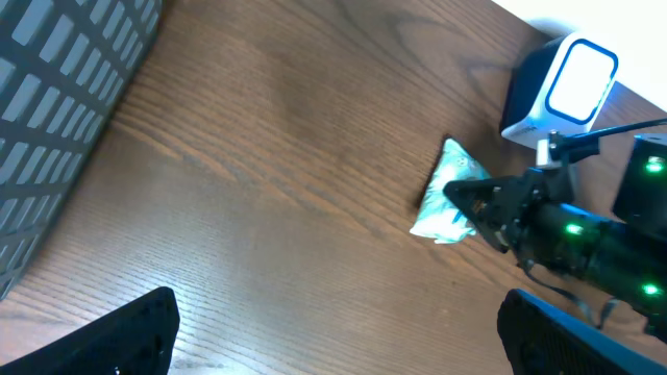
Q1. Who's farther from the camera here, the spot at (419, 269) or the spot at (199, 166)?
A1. spot at (419, 269)

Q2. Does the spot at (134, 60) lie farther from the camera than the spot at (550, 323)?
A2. yes

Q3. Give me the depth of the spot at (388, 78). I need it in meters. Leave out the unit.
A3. 0.409

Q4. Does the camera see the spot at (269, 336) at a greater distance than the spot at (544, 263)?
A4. yes

